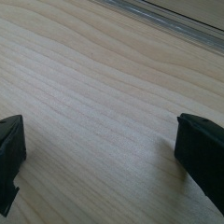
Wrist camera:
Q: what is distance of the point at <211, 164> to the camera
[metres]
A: 0.07
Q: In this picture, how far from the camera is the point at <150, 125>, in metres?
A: 0.11
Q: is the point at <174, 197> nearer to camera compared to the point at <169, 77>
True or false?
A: True
